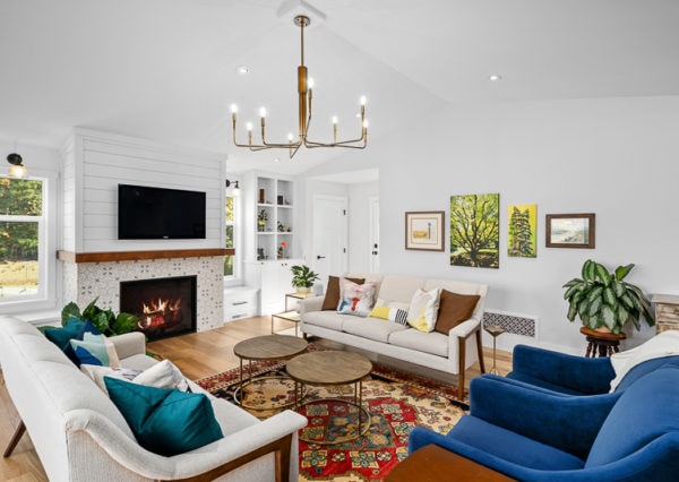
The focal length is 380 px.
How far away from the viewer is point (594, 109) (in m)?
3.78

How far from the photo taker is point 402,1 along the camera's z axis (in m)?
2.35

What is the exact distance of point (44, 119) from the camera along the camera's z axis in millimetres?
3645

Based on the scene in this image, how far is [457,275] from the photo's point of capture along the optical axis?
186 inches

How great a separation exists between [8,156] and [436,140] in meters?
4.72

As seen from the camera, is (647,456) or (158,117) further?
(158,117)

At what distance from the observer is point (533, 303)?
13.8 feet

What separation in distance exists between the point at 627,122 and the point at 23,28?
4874 millimetres

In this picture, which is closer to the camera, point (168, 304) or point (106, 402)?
point (106, 402)

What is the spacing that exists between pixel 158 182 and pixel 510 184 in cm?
409

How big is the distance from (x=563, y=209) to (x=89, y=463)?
4299 mm

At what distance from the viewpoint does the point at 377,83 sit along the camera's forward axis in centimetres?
385

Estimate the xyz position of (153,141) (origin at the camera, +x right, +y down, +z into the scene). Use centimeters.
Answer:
(-216, -115, 446)

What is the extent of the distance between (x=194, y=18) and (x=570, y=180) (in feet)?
12.2

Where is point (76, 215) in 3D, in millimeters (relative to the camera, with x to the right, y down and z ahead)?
(-2693, -261, 3934)

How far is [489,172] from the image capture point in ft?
14.6

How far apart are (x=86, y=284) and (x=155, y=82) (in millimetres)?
2281

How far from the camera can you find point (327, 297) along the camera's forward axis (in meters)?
4.54

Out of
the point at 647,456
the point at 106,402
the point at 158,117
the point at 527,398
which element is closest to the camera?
the point at 647,456

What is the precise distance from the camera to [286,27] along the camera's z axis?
286cm

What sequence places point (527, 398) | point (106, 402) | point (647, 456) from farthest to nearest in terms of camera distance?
1. point (527, 398)
2. point (106, 402)
3. point (647, 456)

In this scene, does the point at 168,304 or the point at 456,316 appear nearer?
the point at 456,316

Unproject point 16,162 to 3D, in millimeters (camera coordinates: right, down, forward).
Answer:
(-3292, -801, 3916)
